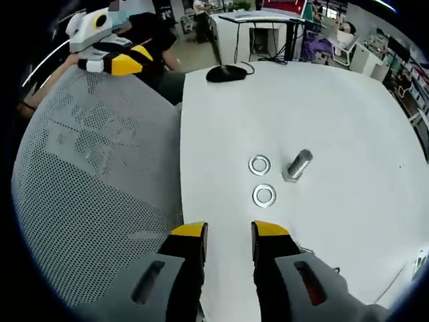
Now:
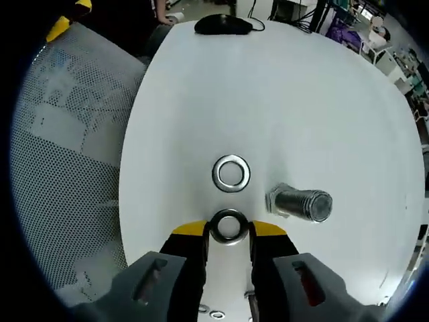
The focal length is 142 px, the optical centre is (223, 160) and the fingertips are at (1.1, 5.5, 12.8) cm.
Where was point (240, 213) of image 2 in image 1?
[269, 185]
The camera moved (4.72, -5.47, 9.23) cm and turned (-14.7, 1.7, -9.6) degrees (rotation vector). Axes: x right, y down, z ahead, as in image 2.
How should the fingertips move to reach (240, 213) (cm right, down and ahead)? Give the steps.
In image 1: (269, 185)
Lens distortion: small
Without the rotation = (269, 185) rotated by (14.7, -1.7, 9.6) degrees = (262, 155)
Disparity in y = 155 − 213 = -58 px
Pixels from centre = 155 − 160 = -5 px
Depth = (focal length × move down − pixels from centre × move ahead) / disparity = (142 × (-5.47) − (-5) × 9.23) / (-58) = (-776.74 − (-46.15)) / (-58) = -730.59 / (-58) = 12.6 cm
Right of the camera ≈ 1.6 cm
Down from the camera ≈ 5.0 cm
Offset = (right, down, depth) − fingertips = (1.6, 5.0, 12.6) − (1.1, 5.5, 12.8) = (0.5, -0.5, -0.2) cm
Between the fingers? yes
